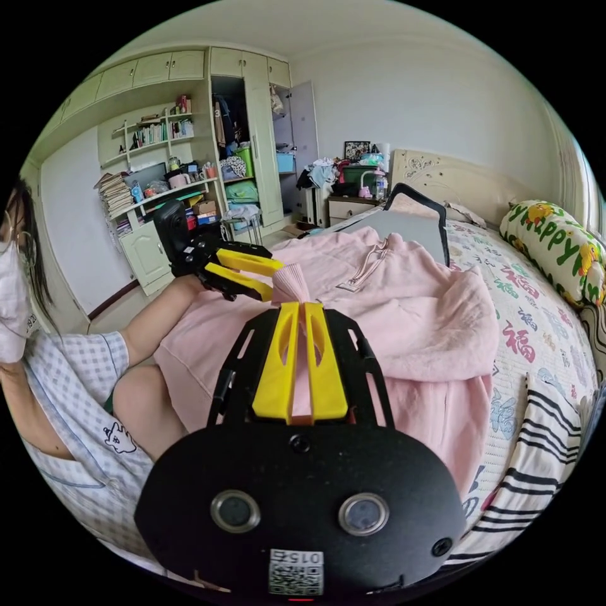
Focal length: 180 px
- depth at the spot at pixel [396, 178]: 1.48 metres
- the spot at pixel [205, 225] distance to camera: 1.68 metres
- the spot at pixel [294, 216] rearward offset from the spot at pixel [204, 354]: 2.27 metres
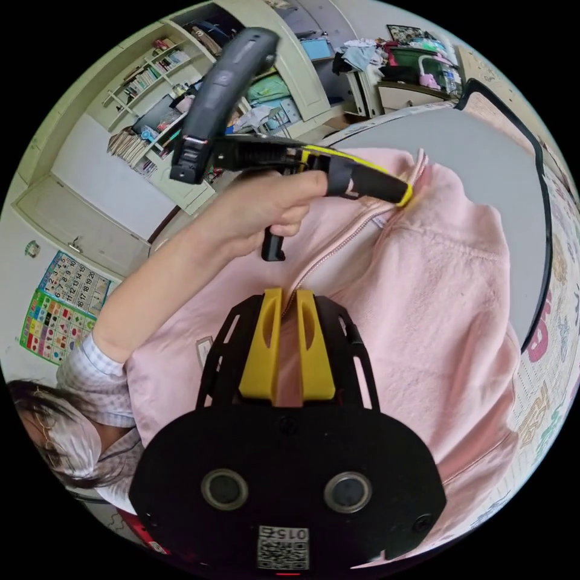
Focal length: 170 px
- depth at the spot at pixel [347, 363]: 0.07 metres
- the spot at pixel [184, 201] distance to camera: 1.48 metres
- the spot at pixel [194, 376] rearward offset from the spot at pixel [408, 324]: 0.07 metres
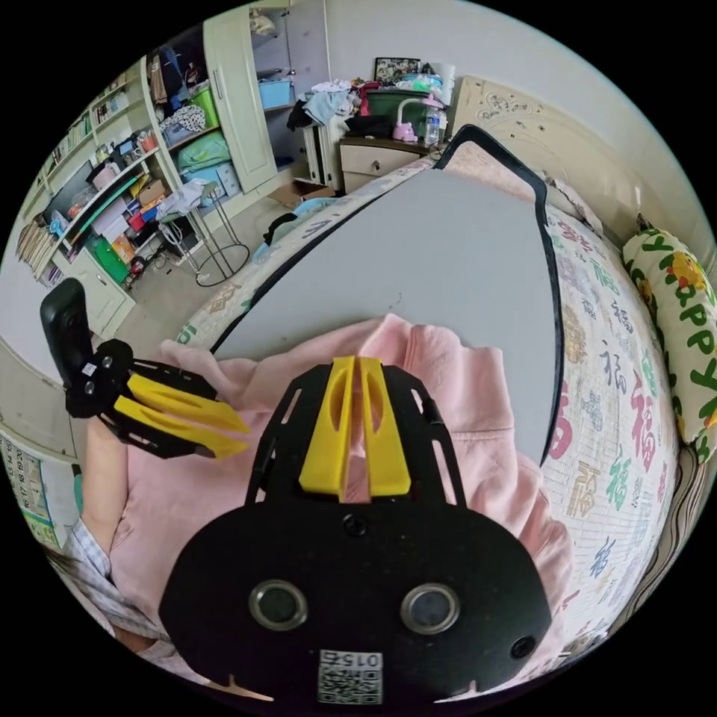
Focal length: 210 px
- depth at the spot at pixel [471, 326]: 0.27 metres
- the spot at pixel [203, 256] distance to camera: 1.16 metres
